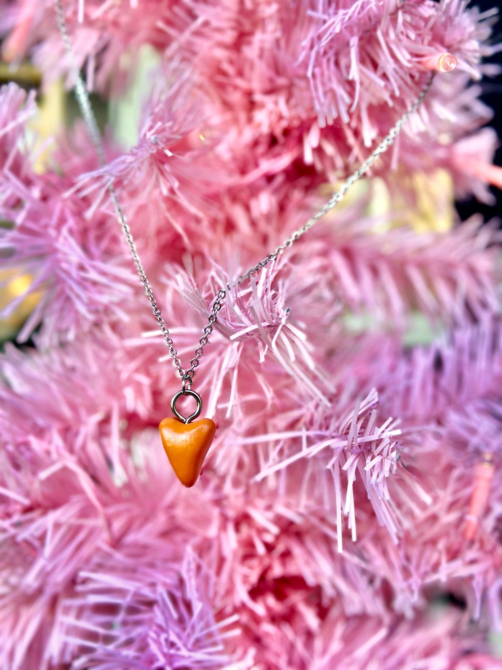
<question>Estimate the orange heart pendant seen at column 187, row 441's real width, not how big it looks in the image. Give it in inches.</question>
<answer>0.5 in</answer>
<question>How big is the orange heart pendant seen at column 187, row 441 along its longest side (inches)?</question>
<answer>0.9 in</answer>
